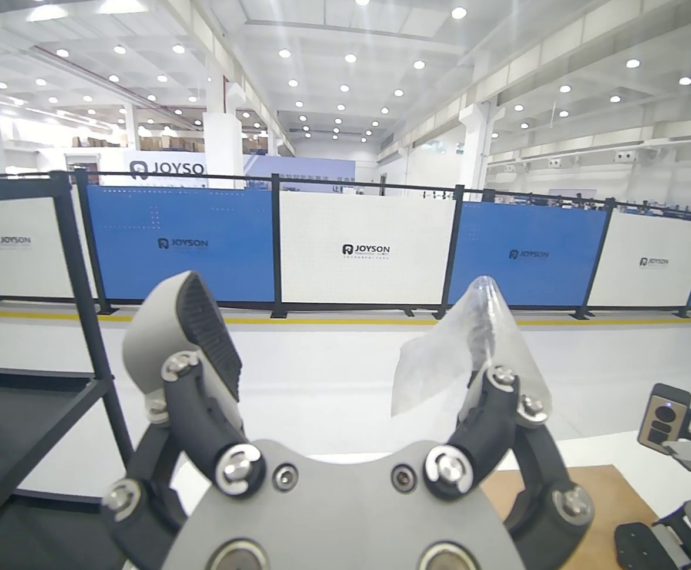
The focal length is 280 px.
Taking depth into account, the spot at pixel (391, 152) and the spot at pixel (132, 290) are 16 feet apart.
The spot at pixel (630, 49) lies at roughly 11 feet from the camera.
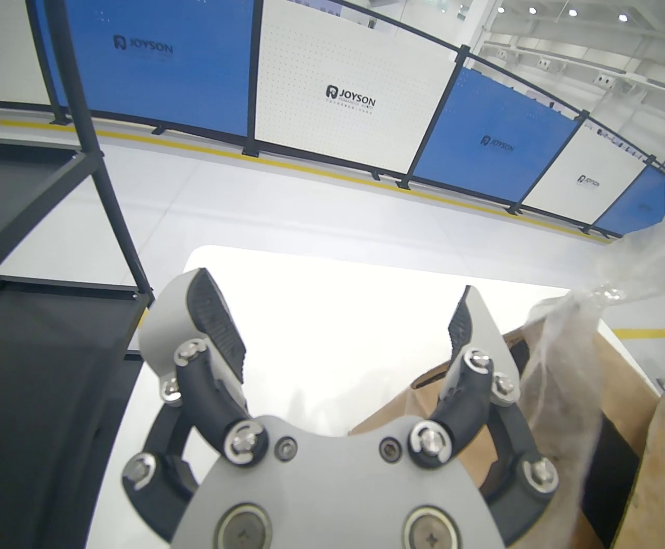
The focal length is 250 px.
Taking depth into account, the spot at pixel (340, 144) and the spot at pixel (583, 196) are 10 feet apart.
The spot at pixel (553, 134) lies at roughly 7 feet from the camera.
